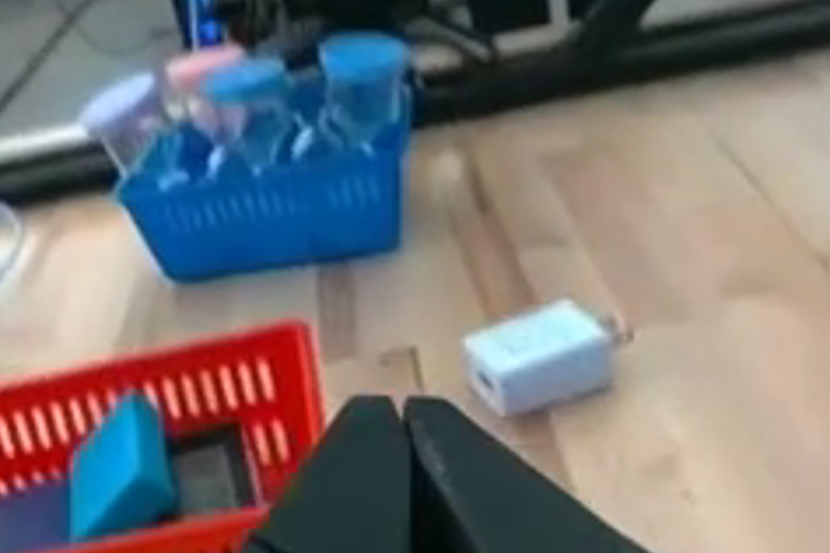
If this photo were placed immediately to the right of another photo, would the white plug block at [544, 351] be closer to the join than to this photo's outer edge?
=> No.
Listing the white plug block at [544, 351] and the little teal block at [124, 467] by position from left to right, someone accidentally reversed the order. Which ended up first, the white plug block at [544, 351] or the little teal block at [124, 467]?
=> The white plug block.
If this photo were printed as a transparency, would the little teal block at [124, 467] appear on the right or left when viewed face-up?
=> Left.
